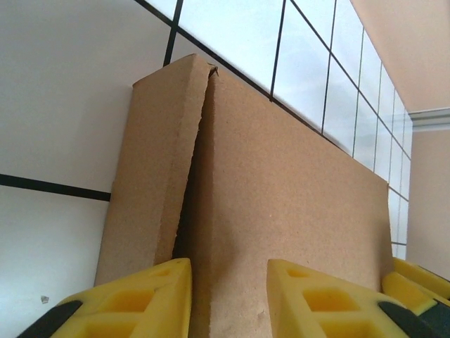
Prompt: Align with the box at (288, 197): left or right?
(1) right
(2) left
Response: 1

Prompt: With 0.13 meters more along my pointing direction, would I still be short of the box at (288, 197)?
(1) Yes
(2) No
Response: 2

